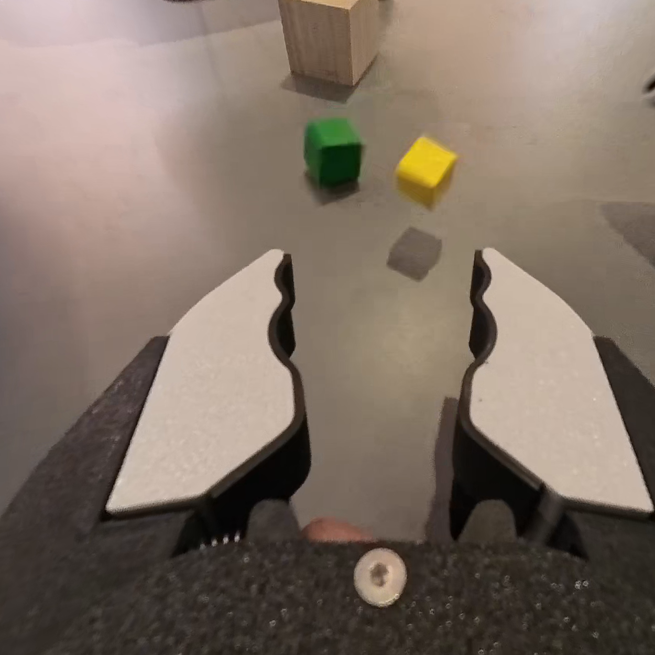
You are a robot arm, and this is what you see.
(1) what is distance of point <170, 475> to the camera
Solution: That's 7.1 centimetres.
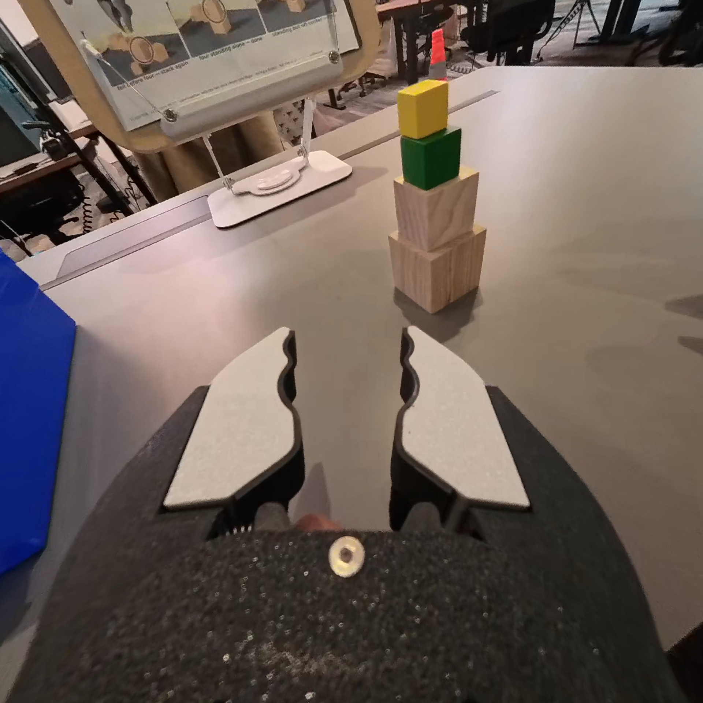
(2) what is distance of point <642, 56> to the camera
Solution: That's 249.3 centimetres.
